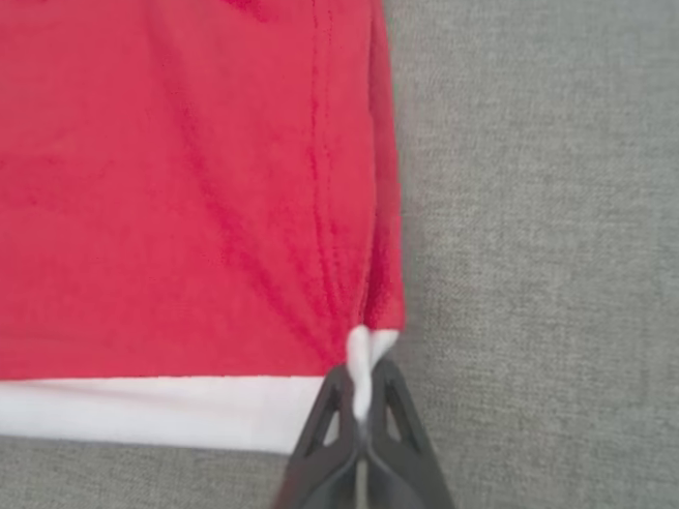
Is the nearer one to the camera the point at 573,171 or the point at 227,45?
the point at 573,171

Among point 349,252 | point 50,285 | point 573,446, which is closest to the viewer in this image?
point 573,446

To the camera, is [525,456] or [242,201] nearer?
[525,456]

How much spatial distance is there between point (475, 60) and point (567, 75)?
0.03 meters

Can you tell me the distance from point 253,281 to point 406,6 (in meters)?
0.10

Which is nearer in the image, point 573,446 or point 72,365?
point 573,446

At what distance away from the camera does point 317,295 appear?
0.13 m

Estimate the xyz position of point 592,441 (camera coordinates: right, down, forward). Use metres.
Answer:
(0.055, 0.041, 0.107)

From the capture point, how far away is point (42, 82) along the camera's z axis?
180 millimetres

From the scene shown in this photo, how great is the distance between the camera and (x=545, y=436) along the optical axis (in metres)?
0.11

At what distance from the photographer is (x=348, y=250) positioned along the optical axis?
0.424 ft

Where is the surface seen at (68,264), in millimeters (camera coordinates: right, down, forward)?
(-81, 3, 156)

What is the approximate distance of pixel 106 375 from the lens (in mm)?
142

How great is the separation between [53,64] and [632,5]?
0.19m

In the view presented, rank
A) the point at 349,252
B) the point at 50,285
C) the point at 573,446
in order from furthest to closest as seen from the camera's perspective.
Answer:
the point at 50,285, the point at 349,252, the point at 573,446

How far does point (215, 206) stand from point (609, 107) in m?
0.11

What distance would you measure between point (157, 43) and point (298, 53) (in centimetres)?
4.9

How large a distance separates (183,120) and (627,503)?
0.15 meters

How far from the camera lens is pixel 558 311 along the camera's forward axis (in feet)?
0.39

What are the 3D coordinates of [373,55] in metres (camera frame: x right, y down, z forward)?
(0.010, -0.058, 0.153)

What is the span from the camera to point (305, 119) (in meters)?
0.15

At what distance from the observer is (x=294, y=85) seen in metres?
0.16

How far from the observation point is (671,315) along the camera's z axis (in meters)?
0.11
